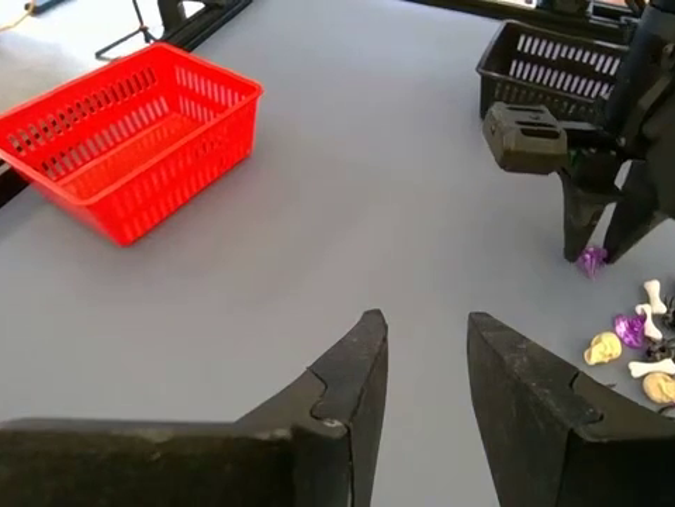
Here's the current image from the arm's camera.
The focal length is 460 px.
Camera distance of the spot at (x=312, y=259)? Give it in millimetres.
305 millimeters

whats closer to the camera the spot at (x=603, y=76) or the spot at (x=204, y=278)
the spot at (x=204, y=278)

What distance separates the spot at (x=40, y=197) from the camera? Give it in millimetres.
343 millimeters

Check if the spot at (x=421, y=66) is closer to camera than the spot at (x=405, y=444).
nope

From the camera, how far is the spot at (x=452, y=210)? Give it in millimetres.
335 millimeters

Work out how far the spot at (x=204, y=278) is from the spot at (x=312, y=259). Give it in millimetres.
70 millimeters

